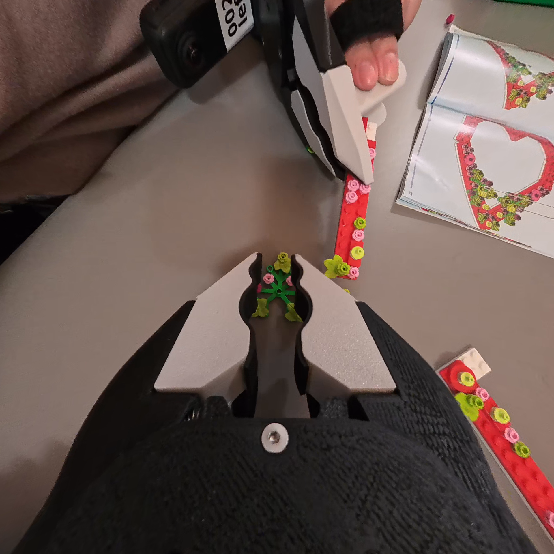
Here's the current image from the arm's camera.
How far does the point at 33,28 lie from the point of view of this shot (centimetres)?
Answer:
12.1cm
Can you measure the point at 535,11 to the point at 405,372 (centimetres)?
Answer:
48.5cm
Determine whether the point at 405,372 is located at a distance greater than 3.2cm from the camera.
Answer:
yes
Distance of the point at 363,262 from the lens (centimetres)?
Answer:
17.6cm
